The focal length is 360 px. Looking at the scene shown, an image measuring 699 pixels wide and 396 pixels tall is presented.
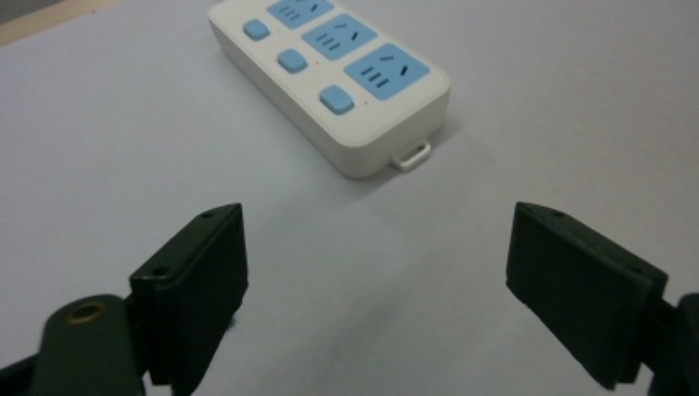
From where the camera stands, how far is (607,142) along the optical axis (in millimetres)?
193

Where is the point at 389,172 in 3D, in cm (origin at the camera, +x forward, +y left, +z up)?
(19.3, -2.2, 1.4)

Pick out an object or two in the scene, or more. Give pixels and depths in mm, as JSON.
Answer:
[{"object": "strip", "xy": [330, 75], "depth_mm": 192}]

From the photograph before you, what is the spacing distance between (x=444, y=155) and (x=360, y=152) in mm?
54

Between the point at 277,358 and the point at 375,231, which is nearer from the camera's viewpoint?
the point at 277,358

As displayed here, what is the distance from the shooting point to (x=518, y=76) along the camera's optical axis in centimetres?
22.4

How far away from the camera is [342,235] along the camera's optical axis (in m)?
0.18

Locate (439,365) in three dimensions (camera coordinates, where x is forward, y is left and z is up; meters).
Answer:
(0.143, -0.036, -0.067)

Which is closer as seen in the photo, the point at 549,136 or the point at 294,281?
the point at 294,281

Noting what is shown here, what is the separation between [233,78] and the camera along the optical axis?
0.804ft

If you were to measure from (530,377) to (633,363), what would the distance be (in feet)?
0.27

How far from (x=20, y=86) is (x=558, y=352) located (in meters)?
0.38

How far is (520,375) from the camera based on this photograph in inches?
5.44

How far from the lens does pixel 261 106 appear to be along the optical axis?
8.99 inches

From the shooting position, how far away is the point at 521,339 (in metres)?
0.14

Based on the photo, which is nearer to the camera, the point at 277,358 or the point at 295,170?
the point at 277,358

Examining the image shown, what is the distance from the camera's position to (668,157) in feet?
0.61

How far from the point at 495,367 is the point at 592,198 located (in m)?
0.10
